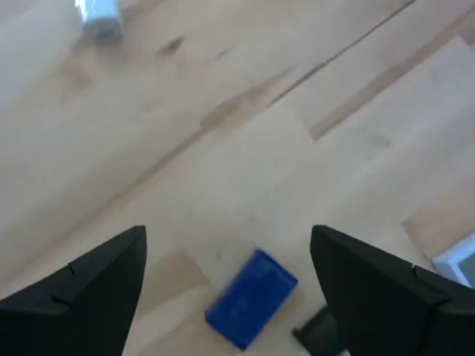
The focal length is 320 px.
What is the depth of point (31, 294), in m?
0.061
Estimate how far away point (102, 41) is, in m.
0.242
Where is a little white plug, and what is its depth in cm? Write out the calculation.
Position in the image: (102, 20)
Edges: (82, 21), (122, 21)
Apparent size = 122 - 82 = 40 px
True size ≈ 2.7 cm
Depth = focal length * true size / apparent size = 320 * 2.7 / 40 = 21.6 cm
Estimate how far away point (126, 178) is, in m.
0.229
